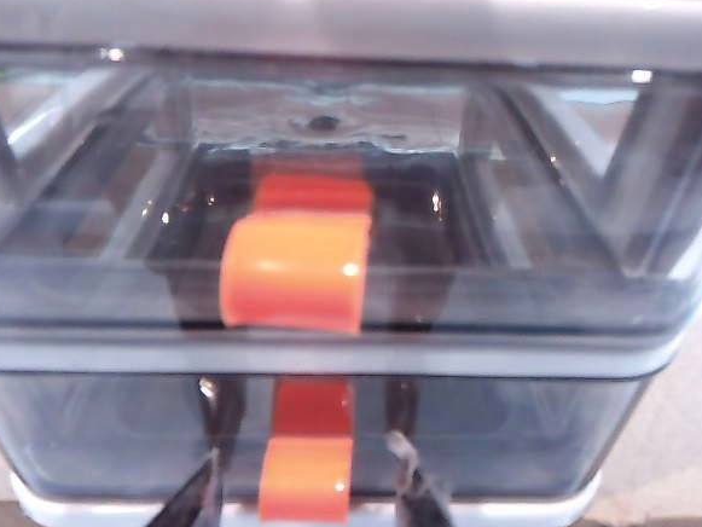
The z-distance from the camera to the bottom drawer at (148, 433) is 112 mm.
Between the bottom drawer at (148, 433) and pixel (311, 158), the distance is 69 mm.
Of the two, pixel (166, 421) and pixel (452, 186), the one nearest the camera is pixel (452, 186).
